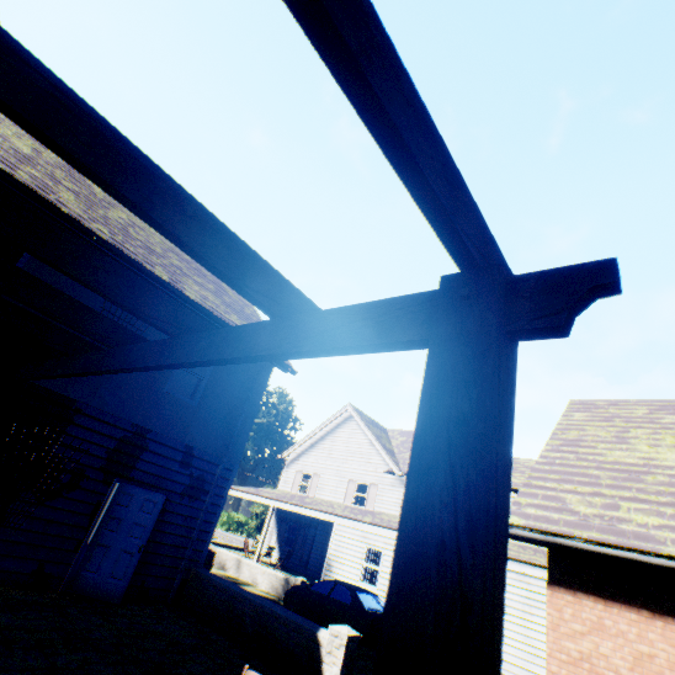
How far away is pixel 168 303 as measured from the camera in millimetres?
2020

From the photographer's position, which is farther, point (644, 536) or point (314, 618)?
point (314, 618)

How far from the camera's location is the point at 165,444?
10.2m

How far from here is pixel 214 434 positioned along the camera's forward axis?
37.0 ft

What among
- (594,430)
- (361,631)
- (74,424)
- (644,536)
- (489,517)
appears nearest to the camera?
(489,517)

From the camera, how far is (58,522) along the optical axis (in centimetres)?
829

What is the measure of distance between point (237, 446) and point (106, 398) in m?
3.99

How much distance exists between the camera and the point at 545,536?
5957 mm

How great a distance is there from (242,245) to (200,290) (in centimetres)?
1159

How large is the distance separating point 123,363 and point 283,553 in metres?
28.9

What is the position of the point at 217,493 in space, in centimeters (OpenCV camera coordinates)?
(-338, 435, 1118)

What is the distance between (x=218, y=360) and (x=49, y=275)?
9036 mm

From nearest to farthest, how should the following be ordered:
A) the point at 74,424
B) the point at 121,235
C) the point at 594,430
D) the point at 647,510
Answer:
the point at 647,510 < the point at 74,424 < the point at 594,430 < the point at 121,235

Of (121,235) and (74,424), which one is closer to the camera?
(74,424)

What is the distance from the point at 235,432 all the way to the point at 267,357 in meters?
10.9

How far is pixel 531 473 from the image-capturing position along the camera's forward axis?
7.93m

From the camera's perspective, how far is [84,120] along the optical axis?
3.42 ft

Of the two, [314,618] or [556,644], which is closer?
[556,644]

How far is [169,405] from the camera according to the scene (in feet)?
33.8

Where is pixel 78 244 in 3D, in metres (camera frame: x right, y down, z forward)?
(-1.15, -0.41, 1.72)

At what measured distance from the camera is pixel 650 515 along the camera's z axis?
6.05m

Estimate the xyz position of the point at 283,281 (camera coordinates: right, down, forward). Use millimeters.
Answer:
(-215, -226, 1566)

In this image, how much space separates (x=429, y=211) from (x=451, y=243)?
0.11 m
